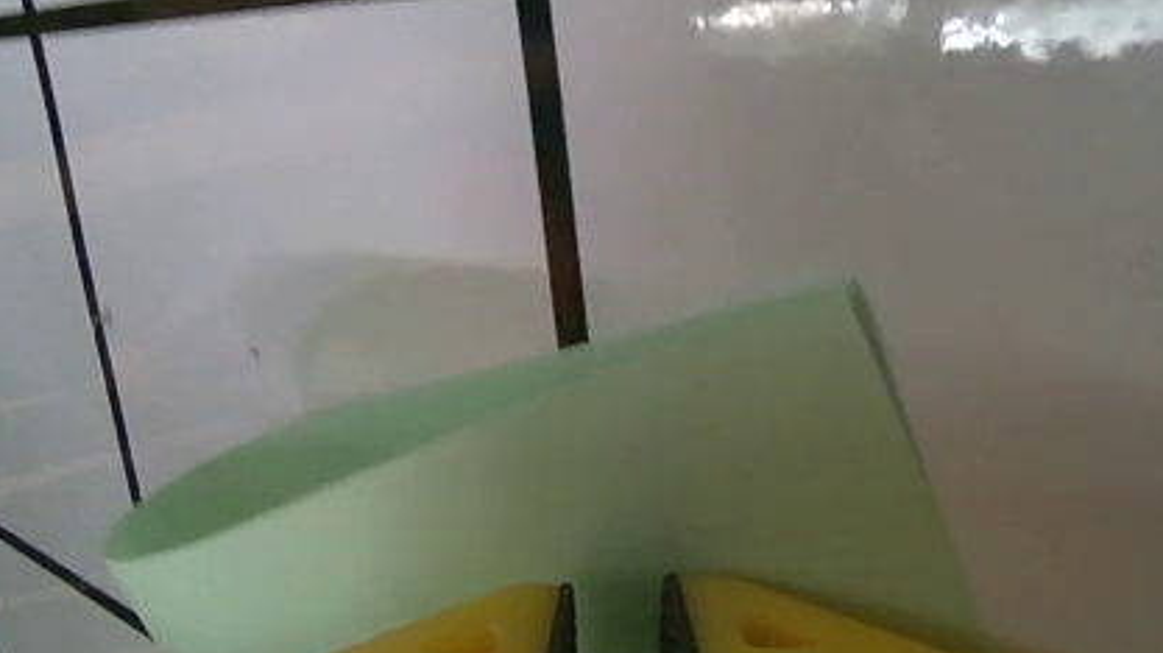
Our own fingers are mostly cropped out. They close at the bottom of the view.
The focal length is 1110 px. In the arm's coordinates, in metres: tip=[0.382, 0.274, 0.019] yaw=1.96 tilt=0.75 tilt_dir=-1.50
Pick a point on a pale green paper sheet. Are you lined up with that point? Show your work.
Pale green paper sheet: at (737, 442)
Spot straight below the gripper: (627, 631)
Gap right in the picture ≈ 0.009 m
Gap up in the picture ≈ 0.019 m
Picture right, in the arm's axes = (cos(yaw), sin(yaw)) = (cos(1.96), sin(1.96)) = (-0.379, 0.925)
Picture up, in the arm's axes = (-sin(yaw), cos(yaw)) = (-0.925, -0.379)
Move = gap right * picture right + gap up * picture up = 0.009 * (-0.379, 0.925) + 0.019 * (-0.925, -0.379) = (-0.021, 0.001) m
Goal = tip + move = (0.382, 0.274) + (-0.021, 0.001) = (0.361, 0.275) m
Length of the move = sqrt((-0.021)^2 + 0.001^2) = 0.021 m
Lined up (within 0.02 m)? 0.021 >= 0.02, so no
